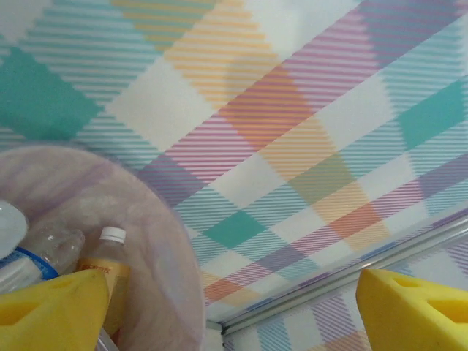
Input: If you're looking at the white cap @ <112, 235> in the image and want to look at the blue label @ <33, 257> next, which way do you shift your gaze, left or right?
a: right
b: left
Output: b
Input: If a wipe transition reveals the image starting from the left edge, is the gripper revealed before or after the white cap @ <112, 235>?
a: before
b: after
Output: b
